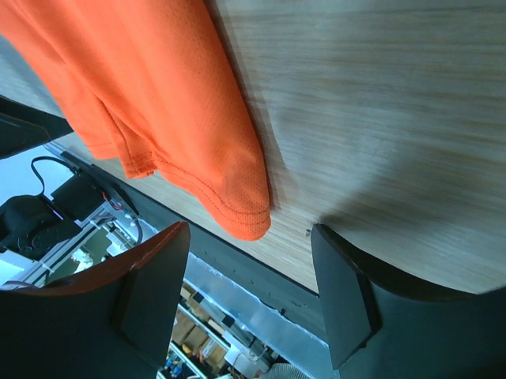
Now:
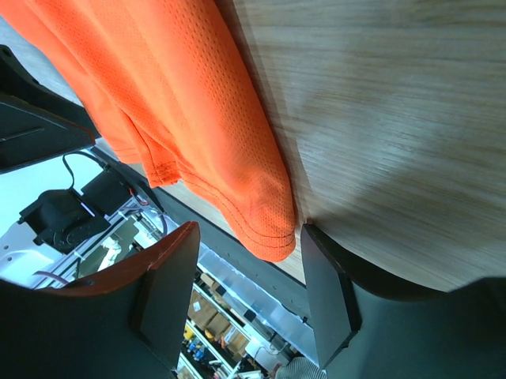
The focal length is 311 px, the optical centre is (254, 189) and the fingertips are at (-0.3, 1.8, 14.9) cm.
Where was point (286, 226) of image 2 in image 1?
[261, 201]
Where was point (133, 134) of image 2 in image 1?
[108, 124]
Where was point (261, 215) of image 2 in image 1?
[237, 191]
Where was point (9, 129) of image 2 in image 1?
out of view
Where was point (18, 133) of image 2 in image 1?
out of view
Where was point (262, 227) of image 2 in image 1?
[238, 203]
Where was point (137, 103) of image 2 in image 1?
[112, 89]
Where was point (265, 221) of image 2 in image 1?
[241, 197]
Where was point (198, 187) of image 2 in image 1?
[175, 176]
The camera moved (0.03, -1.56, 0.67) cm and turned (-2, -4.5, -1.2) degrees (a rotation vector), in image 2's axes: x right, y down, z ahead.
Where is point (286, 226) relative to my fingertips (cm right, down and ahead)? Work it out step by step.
Match in image 1: (261, 201)
Lens distortion: small
With the camera's turn undone = (261, 201) rotated by (2, 4.5, 1.2) degrees = (285, 191)
Disparity in y = 191 - 226 = -35 px
Pixels from centre = 191 - 189 = 2 px
Depth = (focal length * move down - pixels from centre * move ahead) / disparity = (311 * (-1.56) - 2 * 0.67) / (-35) = (-485.16 - 1.34) / (-35) = -486.5 / (-35) = 13.9 cm
Right of the camera = (x - centre x) * depth / focal length = (286 - 254) * 13.9 / 311 = 1.4 cm
Down from the camera = (y - centre y) * depth / focal length = (226 - 189) * 13.9 / 311 = 1.7 cm
Offset = (right, down, depth) - fingertips = (1.4, 1.7, 13.9) - (-0.3, 1.8, 14.9) = (1.7, -0.1, -1.0) cm
Would closing now pinch that exact spot? yes
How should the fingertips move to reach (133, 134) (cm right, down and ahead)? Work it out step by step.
Match in image 1: (108, 124)
Lens distortion: small
With the camera's turn undone = (108, 124) rotated by (2, 4.5, 1.2) degrees = (137, 112)
Disparity in y = 112 - 134 = -22 px
Pixels from centre = 112 - 189 = -77 px
Depth = (focal length * move down - pixels from centre * move ahead) / disparity = (311 * (-1.56) - (-77) * 0.67) / (-22) = (-485.16 - (-51.59)) / (-22) = -433.57 / (-22) = 19.7 cm
Right of the camera = (x - centre x) * depth / focal length = (133 - 254) * 19.7 / 311 = -7.7 cm
Down from the camera = (y - centre y) * depth / focal length = (134 - 189) * 19.7 / 311 = -3.5 cm
Offset = (right, down, depth) - fingertips = (-7.7, -3.5, 19.7) - (-0.3, 1.8, 14.9) = (-7.4, -5.3, 4.8) cm
Would closing now pinch that exact spot? no
